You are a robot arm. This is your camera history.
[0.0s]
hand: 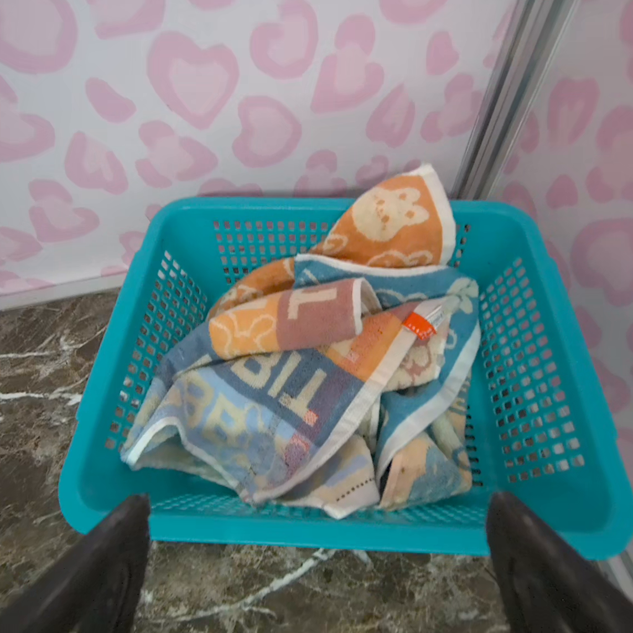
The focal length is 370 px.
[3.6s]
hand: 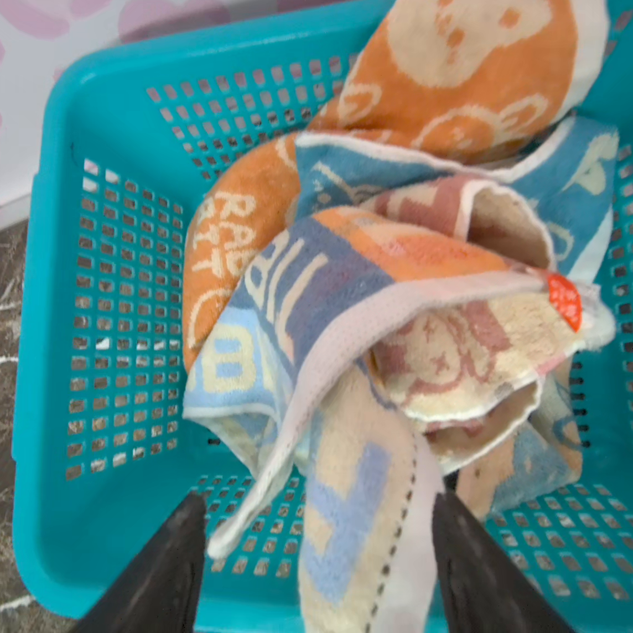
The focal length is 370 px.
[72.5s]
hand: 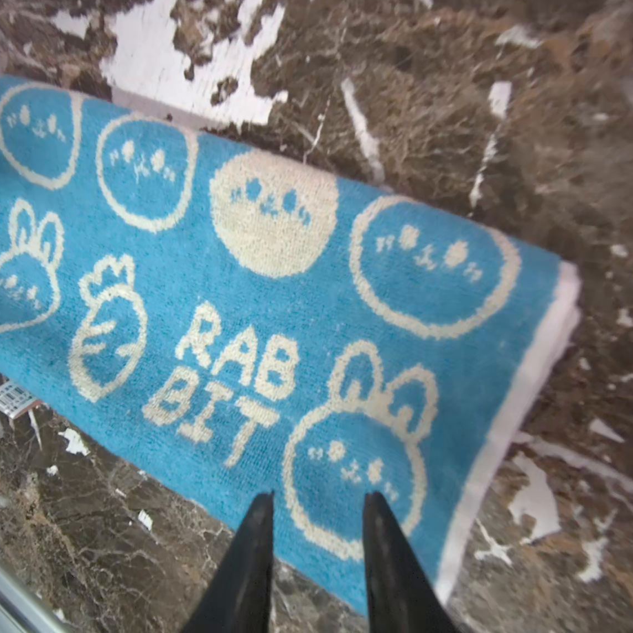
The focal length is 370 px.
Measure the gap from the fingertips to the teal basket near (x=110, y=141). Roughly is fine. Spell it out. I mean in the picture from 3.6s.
Two hundred twenty-seven millimetres.
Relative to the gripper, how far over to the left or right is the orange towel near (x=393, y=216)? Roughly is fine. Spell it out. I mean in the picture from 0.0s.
Seventy millimetres to the right.
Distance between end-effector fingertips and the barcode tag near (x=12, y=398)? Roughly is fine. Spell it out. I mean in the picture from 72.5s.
One hundred eighty-five millimetres.
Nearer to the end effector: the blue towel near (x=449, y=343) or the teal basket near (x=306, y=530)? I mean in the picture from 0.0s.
The teal basket.
